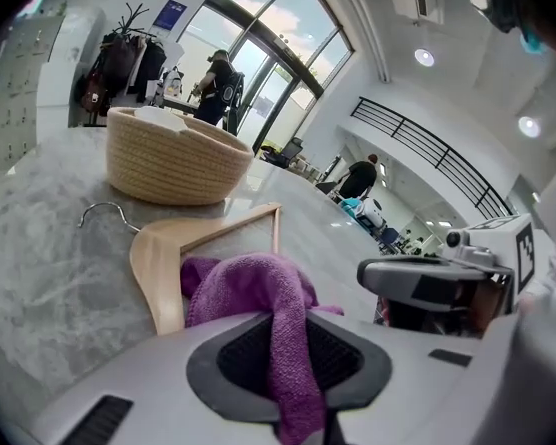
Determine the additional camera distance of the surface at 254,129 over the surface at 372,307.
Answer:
127.1 inches
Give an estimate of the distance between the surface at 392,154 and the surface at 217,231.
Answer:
202.9 inches
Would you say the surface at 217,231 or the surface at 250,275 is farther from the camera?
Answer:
the surface at 217,231
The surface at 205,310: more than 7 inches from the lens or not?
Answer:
no
